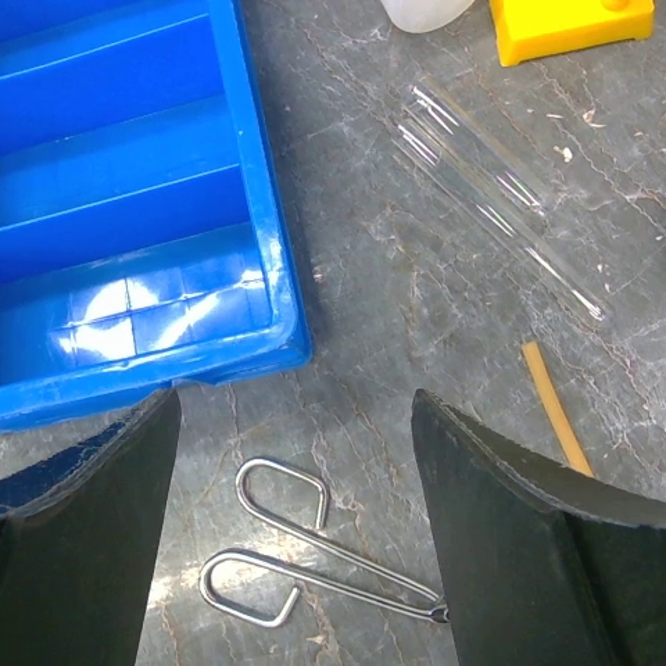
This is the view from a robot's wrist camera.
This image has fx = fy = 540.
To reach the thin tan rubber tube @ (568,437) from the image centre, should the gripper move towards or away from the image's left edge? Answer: Away from.
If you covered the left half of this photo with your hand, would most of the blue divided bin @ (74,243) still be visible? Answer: No.
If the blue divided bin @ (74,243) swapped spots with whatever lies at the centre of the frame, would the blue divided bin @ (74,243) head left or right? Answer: Right.
